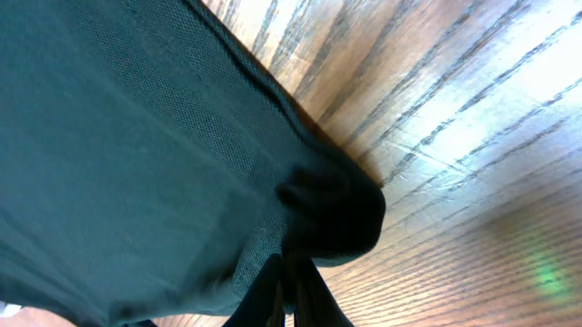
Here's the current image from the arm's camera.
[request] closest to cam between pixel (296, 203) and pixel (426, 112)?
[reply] pixel (426, 112)
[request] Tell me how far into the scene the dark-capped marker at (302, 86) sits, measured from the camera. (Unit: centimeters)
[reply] not in frame
